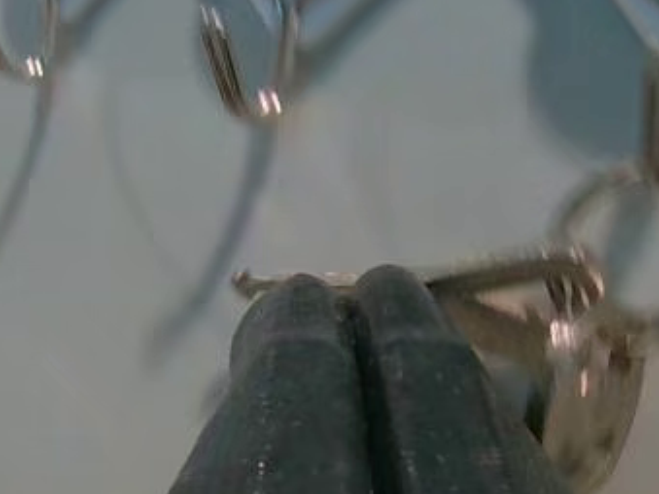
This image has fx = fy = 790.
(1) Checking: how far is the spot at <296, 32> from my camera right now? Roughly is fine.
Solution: Roughly 12 centimetres
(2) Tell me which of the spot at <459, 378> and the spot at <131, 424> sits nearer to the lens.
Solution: The spot at <459, 378>
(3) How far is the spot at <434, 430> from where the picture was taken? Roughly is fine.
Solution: Roughly 6 centimetres
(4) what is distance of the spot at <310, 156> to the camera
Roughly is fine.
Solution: Roughly 12 centimetres
